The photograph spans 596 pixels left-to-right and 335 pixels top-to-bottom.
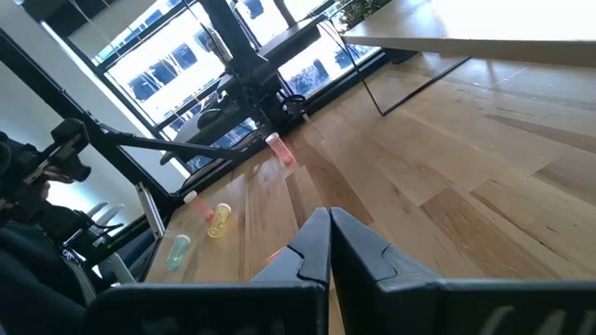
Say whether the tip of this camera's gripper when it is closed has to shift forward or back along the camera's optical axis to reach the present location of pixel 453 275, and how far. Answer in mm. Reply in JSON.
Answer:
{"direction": "forward", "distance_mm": 125}

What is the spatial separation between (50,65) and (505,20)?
4021mm

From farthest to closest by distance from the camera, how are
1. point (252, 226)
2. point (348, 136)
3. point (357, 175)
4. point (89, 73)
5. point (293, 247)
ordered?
point (89, 73) → point (348, 136) → point (252, 226) → point (357, 175) → point (293, 247)

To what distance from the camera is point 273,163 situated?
631 mm

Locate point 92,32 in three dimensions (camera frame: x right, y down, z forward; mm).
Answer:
(-2188, -1411, 3082)

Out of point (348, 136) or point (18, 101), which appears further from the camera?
point (18, 101)

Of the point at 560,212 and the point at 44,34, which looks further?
the point at 44,34

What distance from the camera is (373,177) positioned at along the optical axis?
394 mm

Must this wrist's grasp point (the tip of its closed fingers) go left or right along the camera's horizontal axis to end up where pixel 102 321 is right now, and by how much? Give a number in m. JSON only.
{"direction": "left", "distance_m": 0.035}

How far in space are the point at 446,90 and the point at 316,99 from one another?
0.357 meters

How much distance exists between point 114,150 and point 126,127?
3130 mm

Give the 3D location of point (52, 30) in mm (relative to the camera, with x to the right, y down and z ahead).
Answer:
(-2522, -1385, 2989)

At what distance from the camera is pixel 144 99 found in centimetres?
336.5

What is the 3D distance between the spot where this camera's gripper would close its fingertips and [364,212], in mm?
253

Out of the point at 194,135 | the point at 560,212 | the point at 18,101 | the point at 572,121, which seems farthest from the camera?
the point at 18,101

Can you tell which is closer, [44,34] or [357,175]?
[357,175]

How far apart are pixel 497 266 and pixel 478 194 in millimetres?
79

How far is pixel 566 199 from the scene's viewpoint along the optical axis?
231mm

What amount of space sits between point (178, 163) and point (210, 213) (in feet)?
0.940

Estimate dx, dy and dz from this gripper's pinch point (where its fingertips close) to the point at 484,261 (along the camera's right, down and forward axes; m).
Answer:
(0.128, 0.053, 0.121)

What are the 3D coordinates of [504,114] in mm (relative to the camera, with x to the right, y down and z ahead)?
(230, -62, 345)

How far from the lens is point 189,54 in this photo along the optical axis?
332.0 cm

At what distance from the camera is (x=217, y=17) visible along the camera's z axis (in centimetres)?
60.6

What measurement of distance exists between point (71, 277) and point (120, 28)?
2.740m

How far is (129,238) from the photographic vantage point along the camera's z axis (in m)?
0.798

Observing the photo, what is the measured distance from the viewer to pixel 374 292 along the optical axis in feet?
0.199

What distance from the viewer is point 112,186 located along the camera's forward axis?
319.5 centimetres
